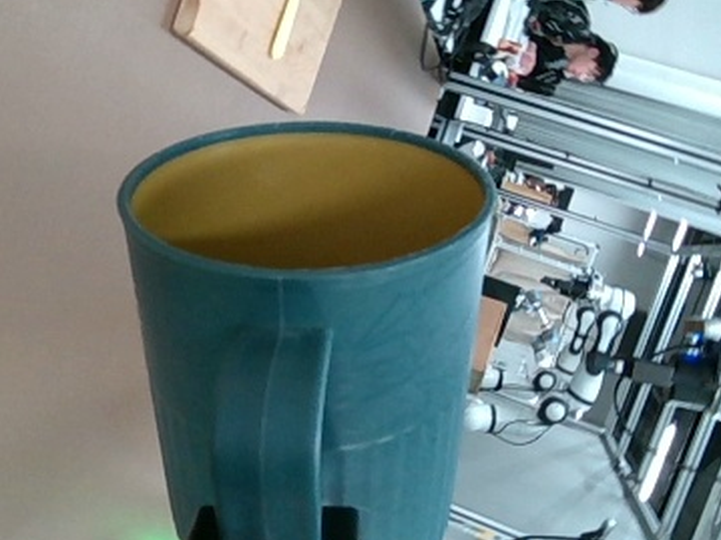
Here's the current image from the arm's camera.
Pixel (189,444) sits 15.9cm from the camera.
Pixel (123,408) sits 75.0cm from the camera.
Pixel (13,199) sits 47.4cm from the camera.
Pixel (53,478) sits 65.5cm from the camera.
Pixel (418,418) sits 14.8cm from the camera.
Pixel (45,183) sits 50.1cm from the camera.
